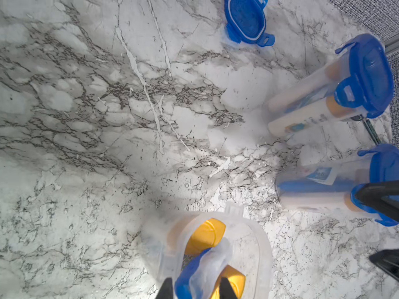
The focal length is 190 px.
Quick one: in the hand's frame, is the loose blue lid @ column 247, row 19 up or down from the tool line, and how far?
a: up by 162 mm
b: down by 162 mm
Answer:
a
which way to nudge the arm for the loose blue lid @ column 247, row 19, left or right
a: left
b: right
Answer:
b
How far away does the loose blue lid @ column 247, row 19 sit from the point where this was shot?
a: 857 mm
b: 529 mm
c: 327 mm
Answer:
c
